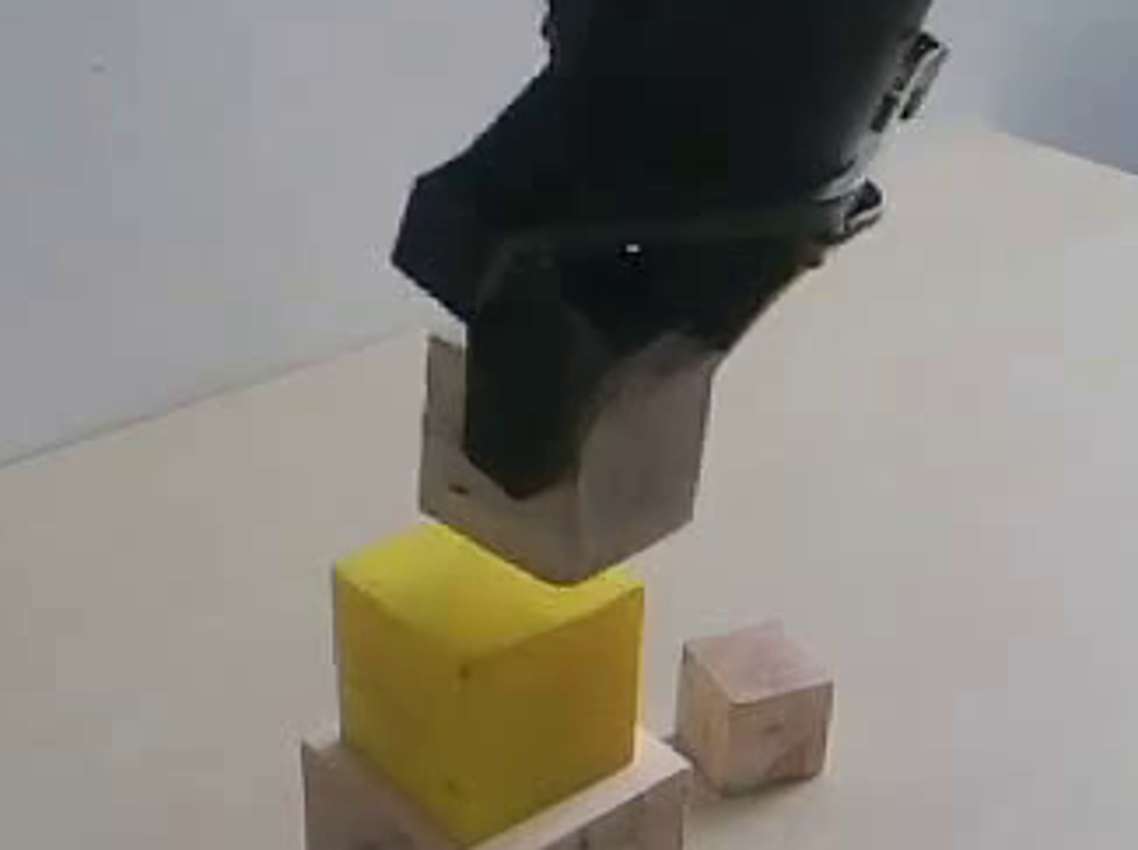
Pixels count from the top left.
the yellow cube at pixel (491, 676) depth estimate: 42.5 cm
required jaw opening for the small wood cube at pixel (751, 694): 5.3 cm
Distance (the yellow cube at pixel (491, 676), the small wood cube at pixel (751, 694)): 17.0 cm
